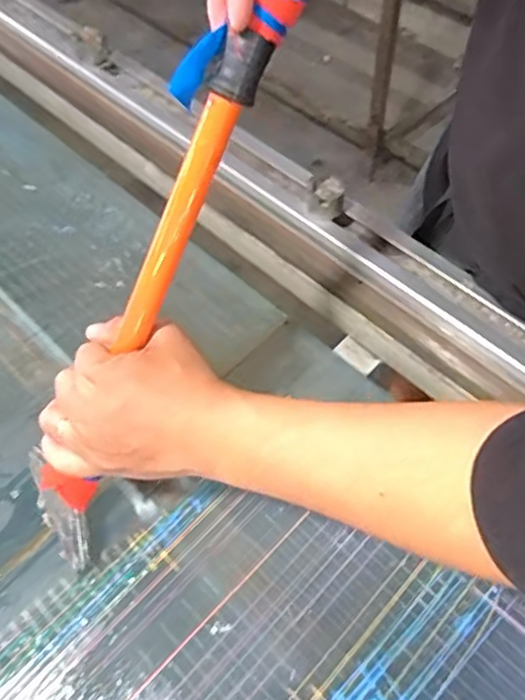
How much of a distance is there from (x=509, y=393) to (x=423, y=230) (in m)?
0.165

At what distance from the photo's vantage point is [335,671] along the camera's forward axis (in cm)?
42.0

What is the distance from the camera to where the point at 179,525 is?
1.552 feet

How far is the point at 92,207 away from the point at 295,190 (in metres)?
0.205

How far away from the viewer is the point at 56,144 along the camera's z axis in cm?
69.9

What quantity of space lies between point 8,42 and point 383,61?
92.7 centimetres

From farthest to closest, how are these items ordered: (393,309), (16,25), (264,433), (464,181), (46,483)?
1. (16,25)
2. (393,309)
3. (46,483)
4. (464,181)
5. (264,433)

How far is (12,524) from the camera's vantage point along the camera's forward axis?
48.0cm

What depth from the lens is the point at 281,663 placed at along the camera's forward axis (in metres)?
0.423

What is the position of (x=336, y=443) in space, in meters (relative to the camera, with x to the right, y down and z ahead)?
(0.038, 0.048, 0.334)

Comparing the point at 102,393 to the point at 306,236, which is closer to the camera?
the point at 102,393

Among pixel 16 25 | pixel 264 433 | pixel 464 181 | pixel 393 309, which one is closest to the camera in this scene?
pixel 264 433

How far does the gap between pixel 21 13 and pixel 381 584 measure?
2.748ft

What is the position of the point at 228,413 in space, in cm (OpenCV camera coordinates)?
(-2.0, 3.7, 38.2)

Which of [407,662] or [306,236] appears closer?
[407,662]

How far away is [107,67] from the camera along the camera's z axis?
2.398 feet

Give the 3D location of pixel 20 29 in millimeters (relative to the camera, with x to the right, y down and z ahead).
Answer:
(-321, -425, 838)

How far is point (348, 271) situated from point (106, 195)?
0.862ft

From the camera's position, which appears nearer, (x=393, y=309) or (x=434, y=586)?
(x=434, y=586)

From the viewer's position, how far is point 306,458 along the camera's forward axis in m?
0.339

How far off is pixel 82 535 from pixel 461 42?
213.4cm

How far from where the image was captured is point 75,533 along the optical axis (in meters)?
0.454

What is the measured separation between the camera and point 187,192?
1.235 feet
